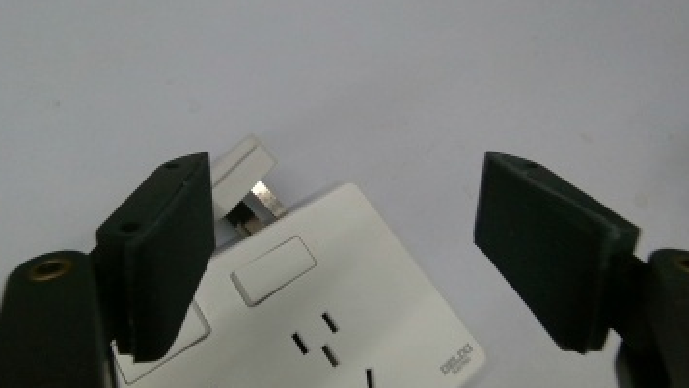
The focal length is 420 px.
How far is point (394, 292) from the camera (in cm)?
15.5
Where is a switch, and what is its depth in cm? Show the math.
Position in the image: (271, 267)
Opposite edges: (240, 290), (308, 250)
Size in the image = √((308 − 240)² + (290 − 250)²) = 79 px
Real size ≈ 2.9 cm
Distance = focal length × real size ÷ size in the image = 420 × 2.9 ÷ 79 = 15.4 cm
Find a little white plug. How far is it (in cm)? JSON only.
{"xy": [248, 182], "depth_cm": 16.1}
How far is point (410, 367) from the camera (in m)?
0.14
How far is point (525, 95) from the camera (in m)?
0.25
